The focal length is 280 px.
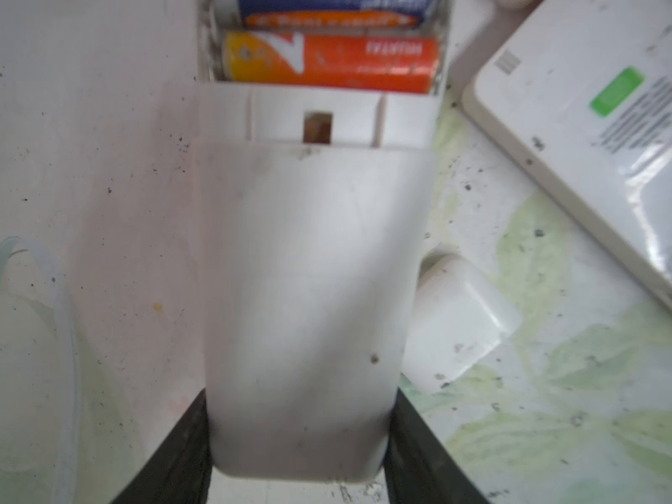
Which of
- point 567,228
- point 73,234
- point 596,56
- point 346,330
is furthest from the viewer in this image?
point 73,234

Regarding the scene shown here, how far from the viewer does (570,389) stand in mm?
140

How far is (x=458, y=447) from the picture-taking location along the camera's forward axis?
0.149m

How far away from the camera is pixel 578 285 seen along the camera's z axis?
13.3 centimetres

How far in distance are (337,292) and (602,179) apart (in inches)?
4.16

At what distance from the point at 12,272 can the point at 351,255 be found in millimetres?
243

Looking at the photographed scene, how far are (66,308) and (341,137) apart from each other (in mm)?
212

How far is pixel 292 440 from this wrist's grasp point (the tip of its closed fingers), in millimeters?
16

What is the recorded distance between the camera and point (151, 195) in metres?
0.146

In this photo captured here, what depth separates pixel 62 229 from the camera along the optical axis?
15.5 cm

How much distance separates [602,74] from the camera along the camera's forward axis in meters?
0.105

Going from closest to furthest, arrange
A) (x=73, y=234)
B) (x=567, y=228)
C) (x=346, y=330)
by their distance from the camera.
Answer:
(x=346, y=330) < (x=567, y=228) < (x=73, y=234)

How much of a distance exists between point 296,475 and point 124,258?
0.146 metres

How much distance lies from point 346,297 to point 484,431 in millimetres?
123

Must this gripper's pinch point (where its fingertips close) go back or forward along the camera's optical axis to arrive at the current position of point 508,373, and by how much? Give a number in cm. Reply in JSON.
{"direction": "forward", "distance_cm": 4.7}

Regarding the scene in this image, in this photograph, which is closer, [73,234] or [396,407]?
[396,407]

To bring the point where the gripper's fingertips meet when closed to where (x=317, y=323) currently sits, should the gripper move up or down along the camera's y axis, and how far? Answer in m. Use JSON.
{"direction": "up", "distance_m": 0.032}

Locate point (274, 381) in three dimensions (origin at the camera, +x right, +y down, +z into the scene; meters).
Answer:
(-0.017, 0.032, 0.074)

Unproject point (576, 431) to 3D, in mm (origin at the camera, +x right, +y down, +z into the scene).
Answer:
(104, 73, 142)

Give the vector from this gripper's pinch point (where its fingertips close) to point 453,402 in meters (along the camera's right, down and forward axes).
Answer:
(0.068, 0.019, 0.051)

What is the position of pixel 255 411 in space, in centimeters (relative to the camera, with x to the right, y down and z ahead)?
(-2.2, 4.1, 7.6)

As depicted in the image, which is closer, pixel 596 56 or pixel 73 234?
pixel 596 56

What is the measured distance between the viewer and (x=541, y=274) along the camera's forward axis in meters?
0.134

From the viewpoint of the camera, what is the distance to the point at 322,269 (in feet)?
0.215

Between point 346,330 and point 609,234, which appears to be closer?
point 346,330

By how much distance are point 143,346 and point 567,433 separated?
220 mm

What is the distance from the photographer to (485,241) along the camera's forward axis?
0.438 feet
